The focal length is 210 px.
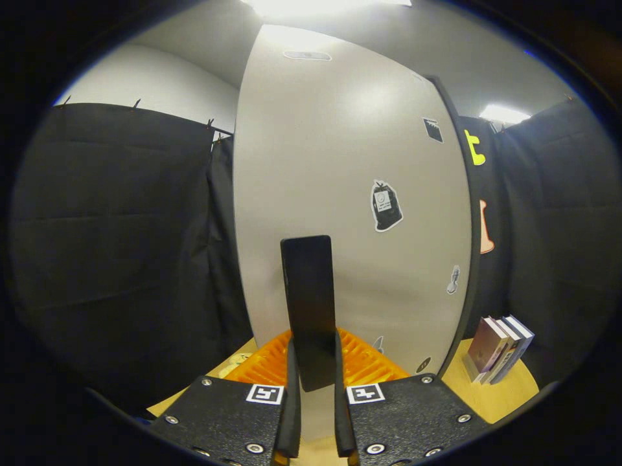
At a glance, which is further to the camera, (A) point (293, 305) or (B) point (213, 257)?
(B) point (213, 257)

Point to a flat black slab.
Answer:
(308, 304)

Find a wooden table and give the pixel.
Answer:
(494,395)

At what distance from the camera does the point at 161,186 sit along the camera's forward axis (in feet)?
2.83

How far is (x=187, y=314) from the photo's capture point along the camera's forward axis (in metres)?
0.85

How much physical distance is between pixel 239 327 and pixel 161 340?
445 mm

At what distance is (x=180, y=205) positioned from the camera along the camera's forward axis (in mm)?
967

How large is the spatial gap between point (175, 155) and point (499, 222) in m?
1.78

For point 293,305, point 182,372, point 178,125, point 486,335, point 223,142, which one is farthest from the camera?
point 223,142

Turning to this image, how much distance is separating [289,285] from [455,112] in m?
0.39

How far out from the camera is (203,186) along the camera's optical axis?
1.14 m

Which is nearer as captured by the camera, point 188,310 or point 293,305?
point 293,305

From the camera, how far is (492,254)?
0.77m

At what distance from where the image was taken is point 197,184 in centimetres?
108.8

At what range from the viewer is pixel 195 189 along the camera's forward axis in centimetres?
107.6

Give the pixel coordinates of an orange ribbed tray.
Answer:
[264,362]

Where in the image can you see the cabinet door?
(348, 194)

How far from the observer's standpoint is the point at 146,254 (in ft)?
2.46

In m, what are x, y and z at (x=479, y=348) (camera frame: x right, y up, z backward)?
(0.496, -0.388, -0.380)

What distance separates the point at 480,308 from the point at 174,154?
1914 millimetres

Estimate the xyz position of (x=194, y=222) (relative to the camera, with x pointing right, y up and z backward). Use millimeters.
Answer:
(-632, 72, -1027)
